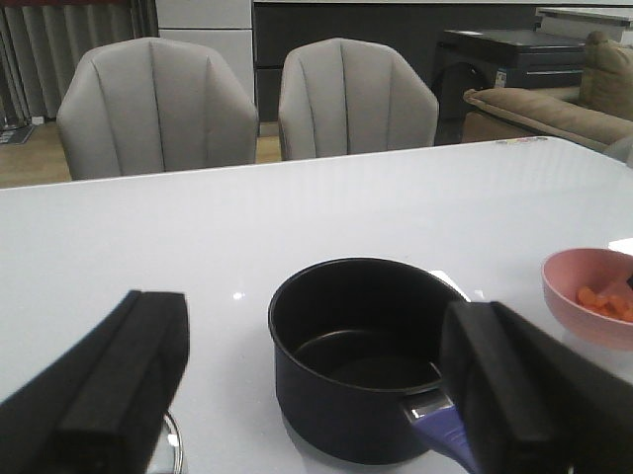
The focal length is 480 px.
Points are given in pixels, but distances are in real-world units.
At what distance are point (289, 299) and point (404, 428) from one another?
0.148 m

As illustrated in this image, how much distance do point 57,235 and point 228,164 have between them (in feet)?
2.103

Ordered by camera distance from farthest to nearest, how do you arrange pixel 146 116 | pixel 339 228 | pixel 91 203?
pixel 146 116 → pixel 91 203 → pixel 339 228

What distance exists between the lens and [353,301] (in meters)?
0.478

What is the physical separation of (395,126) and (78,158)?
82.0 cm

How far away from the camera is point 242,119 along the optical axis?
1228 millimetres

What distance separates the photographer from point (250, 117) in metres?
1.222

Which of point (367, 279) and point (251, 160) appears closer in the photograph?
point (367, 279)

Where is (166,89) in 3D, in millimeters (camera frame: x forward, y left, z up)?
(1248, 386, 323)

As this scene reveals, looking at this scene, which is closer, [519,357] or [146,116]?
[519,357]

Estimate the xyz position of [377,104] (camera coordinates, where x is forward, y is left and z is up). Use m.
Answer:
(1.373, -0.170, 0.315)

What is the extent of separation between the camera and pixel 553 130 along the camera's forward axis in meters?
1.489

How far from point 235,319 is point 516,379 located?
0.452 metres

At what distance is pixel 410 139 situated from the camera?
1369 mm

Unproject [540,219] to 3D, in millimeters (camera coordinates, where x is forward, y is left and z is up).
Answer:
(741, -339, -7)

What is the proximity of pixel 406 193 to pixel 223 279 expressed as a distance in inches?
14.69

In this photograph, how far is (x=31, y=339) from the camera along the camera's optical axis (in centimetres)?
48.2

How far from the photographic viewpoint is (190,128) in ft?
4.163

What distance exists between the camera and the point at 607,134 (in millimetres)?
1326

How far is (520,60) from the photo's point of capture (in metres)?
1.796

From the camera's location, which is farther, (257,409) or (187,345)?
(257,409)

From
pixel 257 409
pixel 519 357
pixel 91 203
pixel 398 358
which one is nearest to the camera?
pixel 519 357
